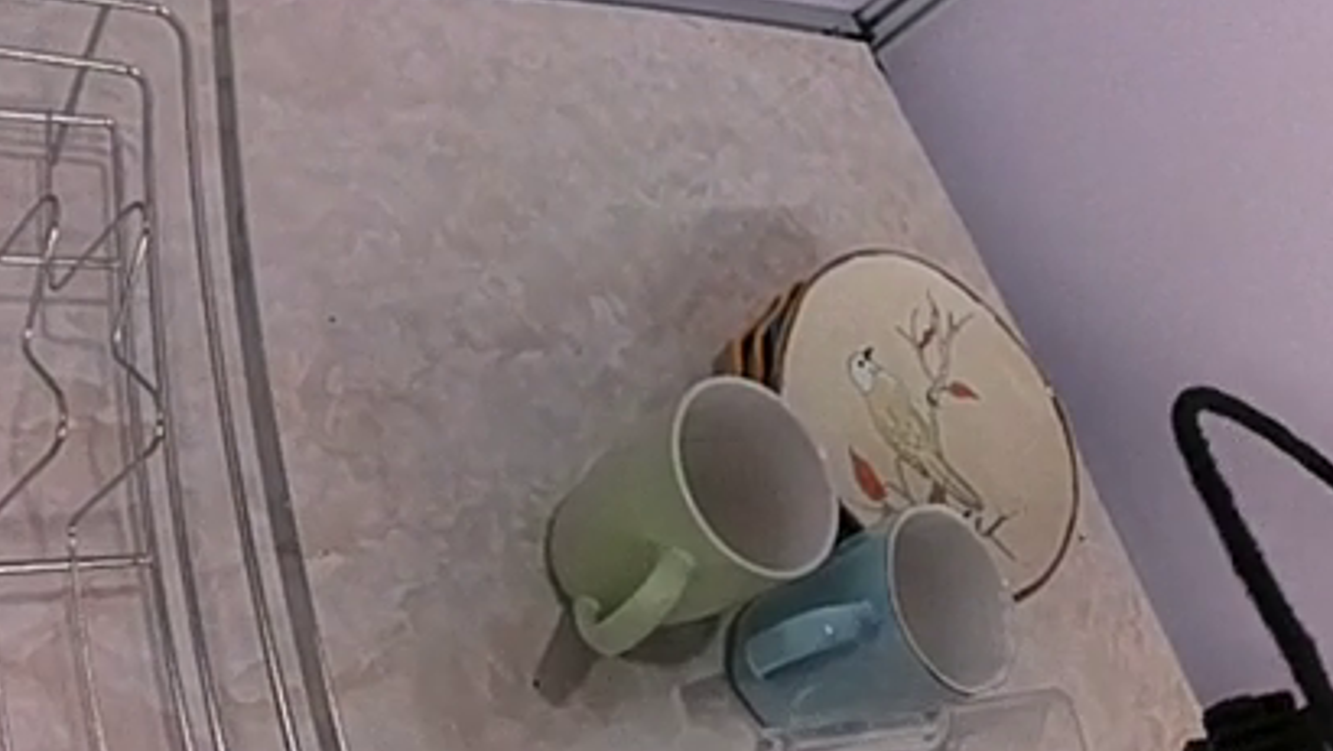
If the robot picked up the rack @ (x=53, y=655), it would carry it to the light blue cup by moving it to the right in the frame.
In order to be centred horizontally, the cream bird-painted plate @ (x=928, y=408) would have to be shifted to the left.
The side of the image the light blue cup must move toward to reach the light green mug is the left.
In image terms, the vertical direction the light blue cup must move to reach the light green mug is up.
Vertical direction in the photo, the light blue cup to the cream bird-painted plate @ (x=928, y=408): up.
